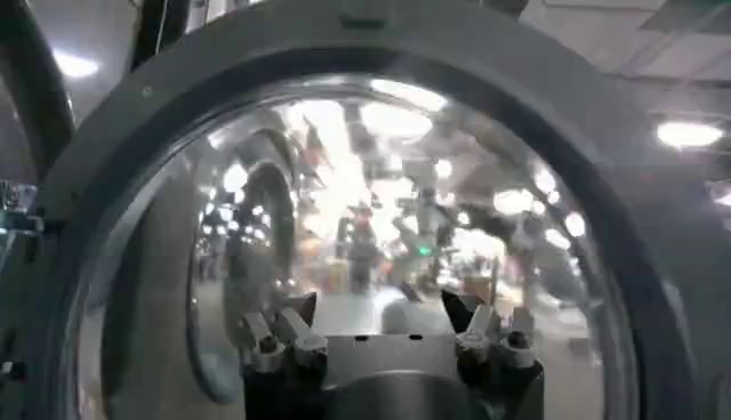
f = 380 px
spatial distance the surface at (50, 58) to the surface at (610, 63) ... 5.780 m
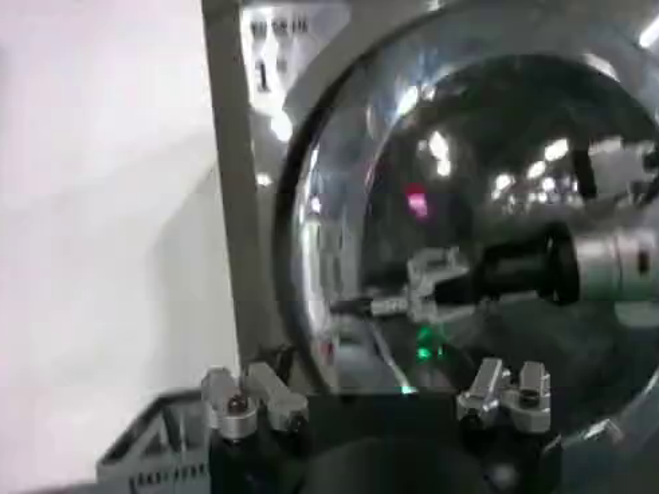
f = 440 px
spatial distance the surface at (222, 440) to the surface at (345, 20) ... 0.476 m
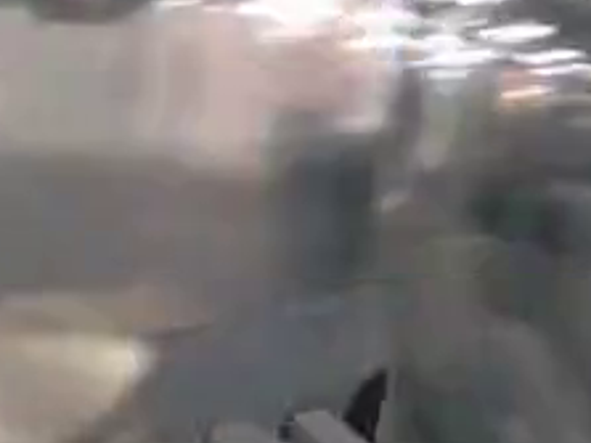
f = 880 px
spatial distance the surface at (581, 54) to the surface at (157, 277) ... 0.131 m
